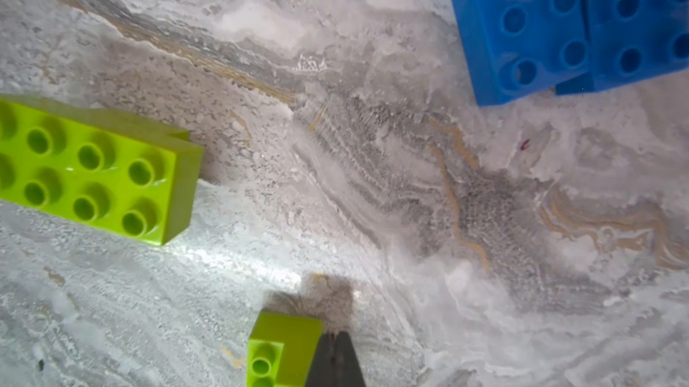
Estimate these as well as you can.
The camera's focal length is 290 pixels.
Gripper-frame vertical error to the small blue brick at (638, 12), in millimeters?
up 92 millimeters
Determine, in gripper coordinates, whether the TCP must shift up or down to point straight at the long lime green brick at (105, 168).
up
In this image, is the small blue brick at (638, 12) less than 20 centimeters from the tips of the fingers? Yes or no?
yes
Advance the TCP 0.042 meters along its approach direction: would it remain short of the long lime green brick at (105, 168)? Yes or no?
no
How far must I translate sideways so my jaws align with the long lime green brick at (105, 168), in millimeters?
left 71 millimeters
